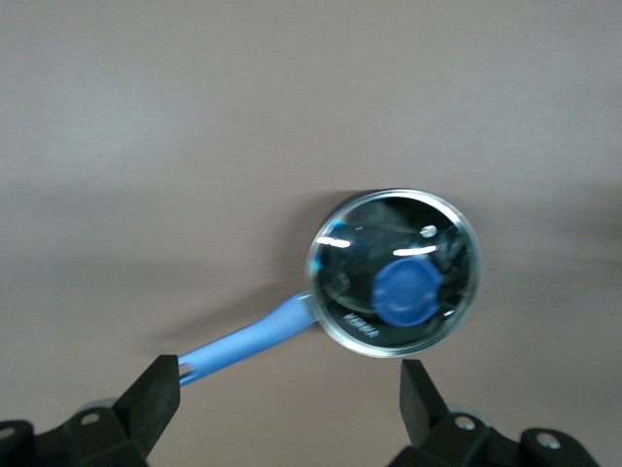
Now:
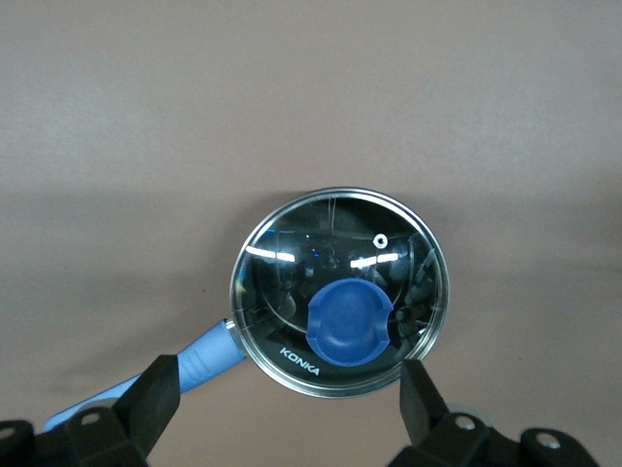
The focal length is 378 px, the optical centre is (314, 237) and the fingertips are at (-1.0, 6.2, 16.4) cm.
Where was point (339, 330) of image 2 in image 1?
[398, 297]
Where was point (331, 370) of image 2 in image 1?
[388, 331]
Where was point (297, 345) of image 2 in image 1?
[360, 312]
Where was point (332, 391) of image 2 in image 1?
[384, 351]
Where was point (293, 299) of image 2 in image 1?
[347, 277]
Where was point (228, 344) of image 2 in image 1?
[301, 313]
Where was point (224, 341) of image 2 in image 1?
[297, 310]
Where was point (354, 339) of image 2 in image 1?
[410, 304]
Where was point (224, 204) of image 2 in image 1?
[291, 200]
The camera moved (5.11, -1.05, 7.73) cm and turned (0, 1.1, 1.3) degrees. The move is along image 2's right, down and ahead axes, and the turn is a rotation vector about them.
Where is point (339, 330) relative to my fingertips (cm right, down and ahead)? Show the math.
In image 1: (398, 297)
Lens distortion: small
Without the rotation = (398, 297) rotated by (0, -1.1, -1.3) degrees = (392, 295)
Parallax in x = 392 - 339 = 53 px
Pixels from centre = 392 - 314 = 78 px
Depth = (focal length * move right - pixels from centre * move ahead) / parallax = (378 * 5.11 - 78 * 7.73) / 53 = (1931.58 - 602.94) / 53 = 1328.64 / 53 = 25.1 cm
Right of the camera = (x - centre x) * depth / focal length = (339 - 314) * 25.1 / 378 = 1.7 cm
Down from the camera = (y - centre y) * depth / focal length = (330 - 237) * 25.1 / 378 = 6.2 cm
Offset = (right, down, depth) - fingertips = (1.7, 6.2, 25.1) - (-1.0, 6.2, 16.4) = (2.7, 0.0, 8.7) cm
Would the fingertips close on that exact spot? no
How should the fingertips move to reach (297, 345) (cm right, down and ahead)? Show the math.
In image 1: (360, 312)
Lens distortion: small
Without the rotation = (360, 312) rotated by (0, -1.1, -1.3) degrees = (354, 311)
Parallax in x = 354 - 297 = 57 px
Pixels from centre = 354 - 314 = 40 px
Depth = (focal length * move right - pixels from centre * move ahead) / parallax = (378 * 5.11 - 40 * 7.73) / 57 = (1931.58 - 309.2) / 57 = 1622.38 / 57 = 28.5 cm
Right of the camera = (x - centre x) * depth / focal length = (297 - 314) * 28.5 / 378 = -1.3 cm
Down from the camera = (y - centre y) * depth / focal length = (345 - 237) * 28.5 / 378 = 8.1 cm
Offset = (right, down, depth) - fingertips = (-1.3, 8.1, 28.5) - (-1.0, 6.2, 16.4) = (-0.3, 1.9, 12.1) cm
Would the fingertips close on that exact spot? no
